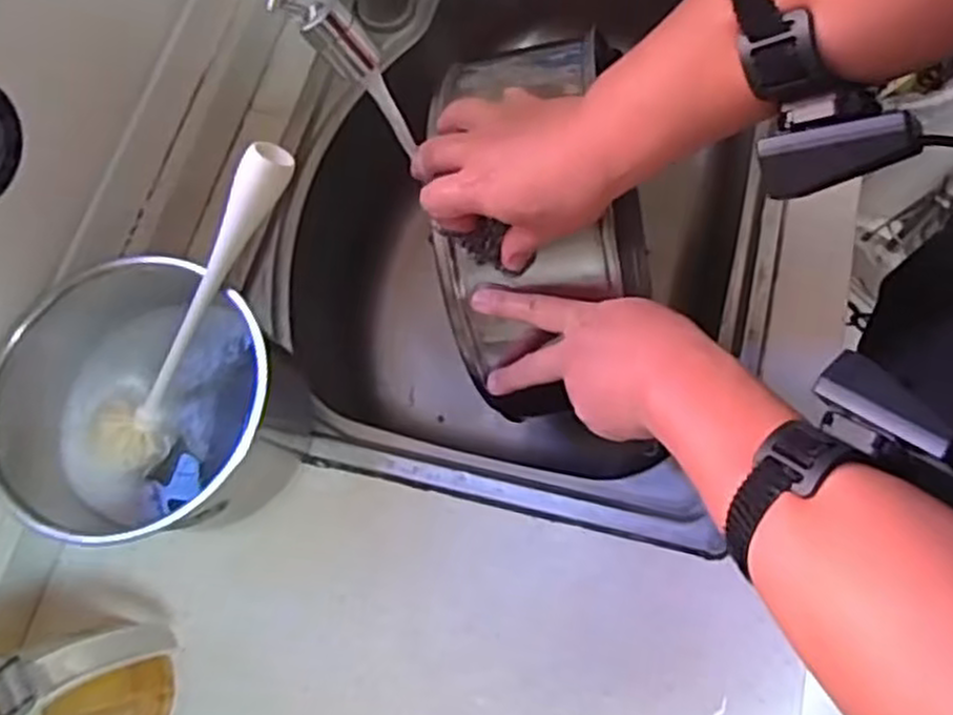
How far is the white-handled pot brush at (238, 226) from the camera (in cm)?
50.1
